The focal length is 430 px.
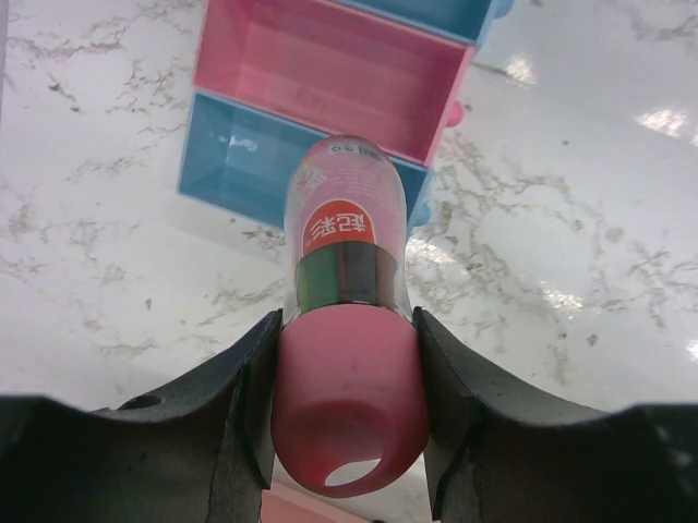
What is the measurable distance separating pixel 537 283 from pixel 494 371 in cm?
29.7

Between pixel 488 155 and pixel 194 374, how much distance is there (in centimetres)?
30.3

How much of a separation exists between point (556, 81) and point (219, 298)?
1.104ft

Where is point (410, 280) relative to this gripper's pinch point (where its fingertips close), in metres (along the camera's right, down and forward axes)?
(0.050, -0.003, 0.224)

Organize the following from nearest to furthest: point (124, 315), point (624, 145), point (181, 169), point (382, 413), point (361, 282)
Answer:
point (382, 413), point (361, 282), point (181, 169), point (624, 145), point (124, 315)

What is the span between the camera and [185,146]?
291mm

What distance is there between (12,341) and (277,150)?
1.186 feet

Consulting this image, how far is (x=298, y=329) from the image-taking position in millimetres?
113

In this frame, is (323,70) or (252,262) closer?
(323,70)

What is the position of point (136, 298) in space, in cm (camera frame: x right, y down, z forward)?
(-21.3, 3.4, 41.5)

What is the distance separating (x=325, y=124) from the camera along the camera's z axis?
1.121ft

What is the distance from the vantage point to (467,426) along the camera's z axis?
73 mm

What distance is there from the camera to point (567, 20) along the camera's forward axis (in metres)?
0.303

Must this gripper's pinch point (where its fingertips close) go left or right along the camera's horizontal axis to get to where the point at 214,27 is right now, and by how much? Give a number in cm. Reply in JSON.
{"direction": "left", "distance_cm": 9.1}

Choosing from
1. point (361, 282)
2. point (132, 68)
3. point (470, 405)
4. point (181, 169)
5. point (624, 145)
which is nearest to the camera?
point (470, 405)

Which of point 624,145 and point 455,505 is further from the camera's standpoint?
point 624,145

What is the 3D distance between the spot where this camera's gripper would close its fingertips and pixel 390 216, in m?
0.038

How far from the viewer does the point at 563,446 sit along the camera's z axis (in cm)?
4.6

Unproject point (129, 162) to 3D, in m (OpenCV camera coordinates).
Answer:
(-0.201, -0.089, 0.377)

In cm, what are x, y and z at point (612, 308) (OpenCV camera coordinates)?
(21.7, 3.9, 35.8)

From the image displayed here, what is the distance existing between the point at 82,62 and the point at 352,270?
14.58 inches

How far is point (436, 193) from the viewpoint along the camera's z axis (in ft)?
1.147

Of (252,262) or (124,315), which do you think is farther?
(124,315)

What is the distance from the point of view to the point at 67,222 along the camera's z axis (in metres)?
0.402

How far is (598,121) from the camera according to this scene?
1.047ft

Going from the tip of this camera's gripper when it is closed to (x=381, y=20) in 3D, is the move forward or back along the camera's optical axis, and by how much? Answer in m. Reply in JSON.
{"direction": "forward", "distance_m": 0.107}

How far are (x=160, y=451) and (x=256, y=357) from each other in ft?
0.154
